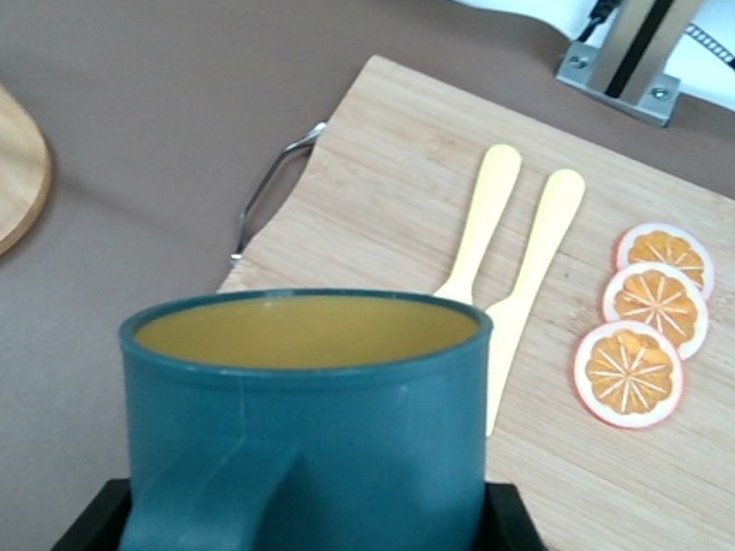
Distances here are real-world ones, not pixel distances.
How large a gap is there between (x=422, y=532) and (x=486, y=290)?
26.4cm

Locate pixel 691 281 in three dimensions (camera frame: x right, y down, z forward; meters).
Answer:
(0.181, 0.003, 0.376)

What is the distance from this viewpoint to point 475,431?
0.13 metres

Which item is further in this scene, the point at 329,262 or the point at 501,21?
the point at 501,21

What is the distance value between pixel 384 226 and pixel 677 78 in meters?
0.24

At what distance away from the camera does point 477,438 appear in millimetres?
132

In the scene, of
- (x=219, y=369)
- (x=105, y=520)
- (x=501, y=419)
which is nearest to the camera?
(x=219, y=369)

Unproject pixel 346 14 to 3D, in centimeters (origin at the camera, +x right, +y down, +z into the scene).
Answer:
(-1.5, -19.0, 48.7)

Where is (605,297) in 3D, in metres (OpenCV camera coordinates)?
(0.132, 0.012, 0.372)

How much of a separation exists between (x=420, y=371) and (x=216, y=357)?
6.5 centimetres

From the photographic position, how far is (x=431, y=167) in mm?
411

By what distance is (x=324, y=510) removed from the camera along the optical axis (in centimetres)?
11.1

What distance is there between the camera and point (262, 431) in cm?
10.7

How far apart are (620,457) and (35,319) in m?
0.33

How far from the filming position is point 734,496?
0.34 metres

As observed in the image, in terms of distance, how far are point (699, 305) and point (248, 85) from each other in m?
0.31

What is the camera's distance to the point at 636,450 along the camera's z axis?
1.124 feet

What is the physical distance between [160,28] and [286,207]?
18.8 centimetres

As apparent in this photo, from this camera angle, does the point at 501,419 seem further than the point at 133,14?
No

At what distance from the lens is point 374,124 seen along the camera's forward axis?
0.42m

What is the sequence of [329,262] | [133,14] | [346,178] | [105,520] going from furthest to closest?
[133,14] > [346,178] > [329,262] > [105,520]

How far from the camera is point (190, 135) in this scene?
17.13 inches

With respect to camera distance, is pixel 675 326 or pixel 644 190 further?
pixel 644 190
